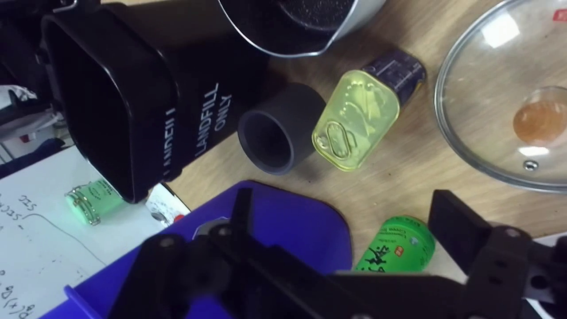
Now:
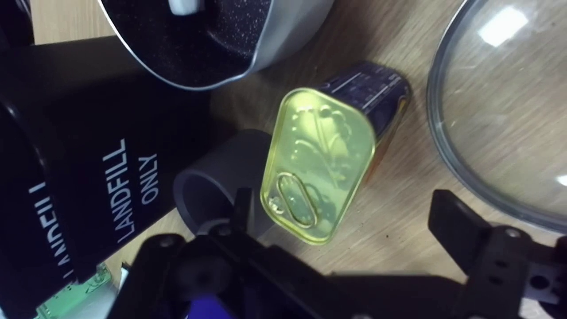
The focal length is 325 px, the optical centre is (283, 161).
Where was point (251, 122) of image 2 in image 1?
[300, 78]
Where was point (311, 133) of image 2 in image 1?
[358, 99]
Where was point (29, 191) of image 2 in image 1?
[166, 113]
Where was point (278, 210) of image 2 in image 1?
[323, 146]
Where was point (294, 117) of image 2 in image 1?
[348, 87]
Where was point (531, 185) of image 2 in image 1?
[491, 149]
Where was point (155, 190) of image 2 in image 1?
[223, 121]
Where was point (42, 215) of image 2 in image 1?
[166, 130]
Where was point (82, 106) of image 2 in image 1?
[197, 58]
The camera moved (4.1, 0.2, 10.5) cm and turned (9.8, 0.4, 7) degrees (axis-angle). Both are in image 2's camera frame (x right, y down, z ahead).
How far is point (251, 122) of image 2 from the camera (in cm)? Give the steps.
Same point in image 1: (300, 78)
Lens distortion: small
Corrected for the turn = (300, 78) rotated by (-9.8, -0.4, -7) degrees = (291, 134)
Disparity in x = 291 - 251 = 40 px
Pixels from centre = 291 - 283 = 8 px
Depth = (focal length * move right - pixels from centre * move ahead) / disparity = (325 * 4.1 - 8 * 10.5) / 40 = (1332.5 - 84) / 40 = 1248.5 / 40 = 31.2 cm
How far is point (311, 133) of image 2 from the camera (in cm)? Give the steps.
Same point in image 1: (358, 99)
Lens distortion: small
Corrected for the turn = (358, 99) rotated by (-9.8, -0.4, -7) degrees = (350, 147)
Disparity in x = 350 - 311 = 39 px
Pixels from centre = 350 - 283 = 67 px
Depth = (focal length * move right - pixels from centre * move ahead) / disparity = (325 * 4.1 - 67 * 10.5) / 39 = (1332.5 - 703.5) / 39 = 629 / 39 = 16.1 cm
